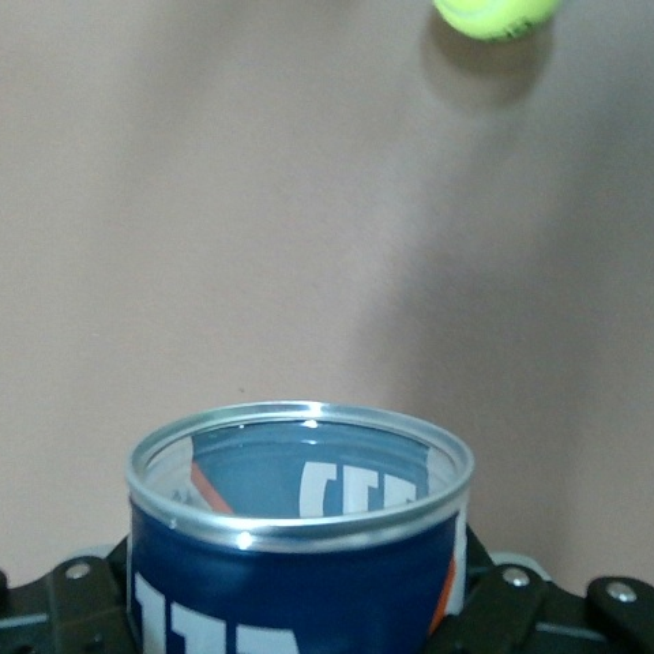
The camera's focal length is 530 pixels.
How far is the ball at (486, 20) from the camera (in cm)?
24.9
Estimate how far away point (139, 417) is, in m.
0.289
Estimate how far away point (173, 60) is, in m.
0.310
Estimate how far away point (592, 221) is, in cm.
26.3
